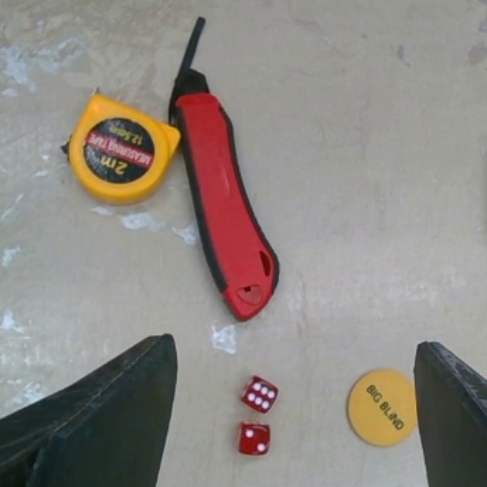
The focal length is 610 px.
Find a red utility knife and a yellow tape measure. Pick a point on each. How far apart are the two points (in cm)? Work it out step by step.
Red utility knife: pixel (244, 264), depth ~ 36.5 cm
Yellow tape measure: pixel (123, 143), depth ~ 35.8 cm
Difference across the image ~ 9.9 cm
Depth difference = 36.5 - 35.8 = 0.7 cm
Distance = sqrt(difference across the image**2 + depth difference**2) = sqrt(9.9**2 + 0.7**2) = 9.9 cm
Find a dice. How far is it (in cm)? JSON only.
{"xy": [252, 431], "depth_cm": 35.9}
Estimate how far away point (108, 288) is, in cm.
36.4
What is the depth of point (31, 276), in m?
0.354
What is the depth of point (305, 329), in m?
0.390
